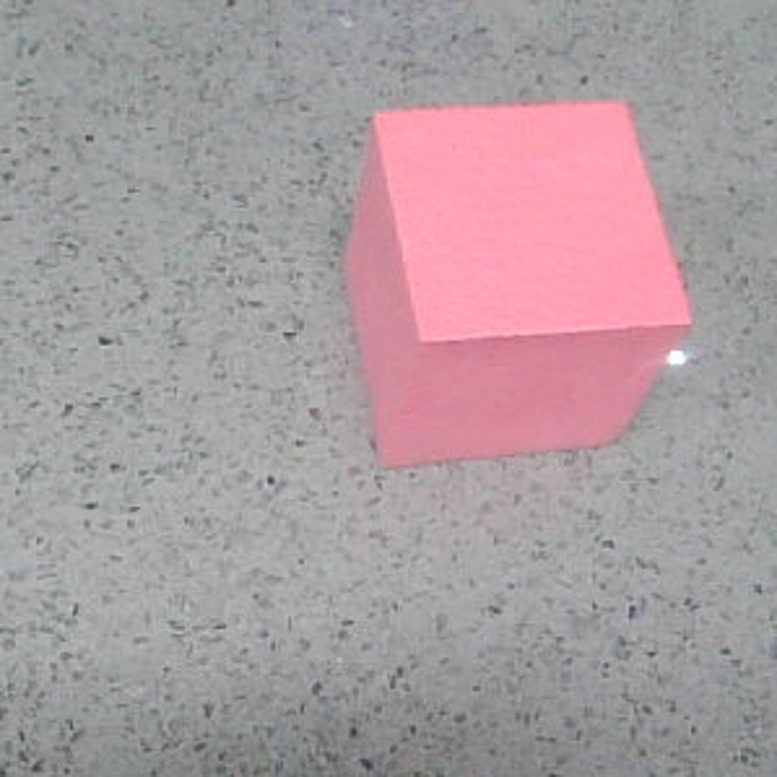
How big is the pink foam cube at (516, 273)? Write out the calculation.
True size ~ 7.9 cm
Opposite edges: (500, 106), (534, 450)
Size in the image = sqrt((534 - 500)**2 + (450 - 106)**2) = 346 px
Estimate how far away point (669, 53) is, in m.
0.376
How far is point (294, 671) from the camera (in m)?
0.280
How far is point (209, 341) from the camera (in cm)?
31.2
